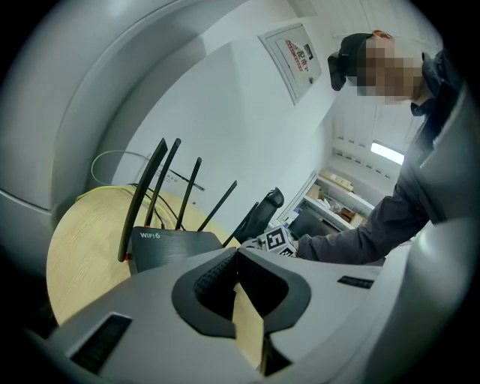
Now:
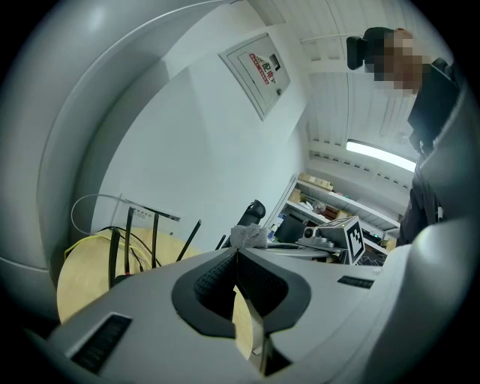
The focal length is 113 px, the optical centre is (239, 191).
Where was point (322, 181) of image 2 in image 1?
[343, 180]
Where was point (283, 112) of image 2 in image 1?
[313, 101]
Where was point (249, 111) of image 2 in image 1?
[283, 94]
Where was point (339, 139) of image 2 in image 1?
[363, 140]
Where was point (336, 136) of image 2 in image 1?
[361, 137]
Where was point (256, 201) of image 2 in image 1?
[276, 189]
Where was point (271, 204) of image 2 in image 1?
[290, 195]
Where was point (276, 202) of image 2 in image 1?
[294, 195]
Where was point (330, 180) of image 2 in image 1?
[351, 180]
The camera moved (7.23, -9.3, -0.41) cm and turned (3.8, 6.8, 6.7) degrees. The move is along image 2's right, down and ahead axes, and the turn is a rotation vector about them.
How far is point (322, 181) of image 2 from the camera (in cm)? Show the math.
In image 1: (343, 180)
Lens distortion: too large to triangulate
Depth ≈ 167.3 cm
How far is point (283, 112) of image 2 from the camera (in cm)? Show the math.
In image 1: (313, 101)
Lens distortion: too large to triangulate
Depth ≈ 84.0 cm
